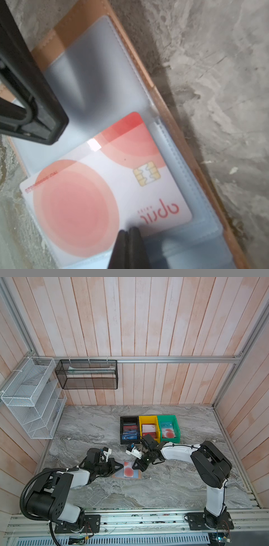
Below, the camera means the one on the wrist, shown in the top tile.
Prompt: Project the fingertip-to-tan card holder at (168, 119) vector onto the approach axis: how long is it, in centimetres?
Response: 2.1 centimetres.

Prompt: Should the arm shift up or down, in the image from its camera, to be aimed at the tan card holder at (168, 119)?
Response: Up.

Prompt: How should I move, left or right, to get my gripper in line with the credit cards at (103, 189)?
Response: Left.

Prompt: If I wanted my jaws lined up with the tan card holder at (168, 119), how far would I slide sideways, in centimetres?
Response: Right: 2.1 centimetres.

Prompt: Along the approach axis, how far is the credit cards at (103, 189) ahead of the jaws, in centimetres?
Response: 1.2 centimetres.

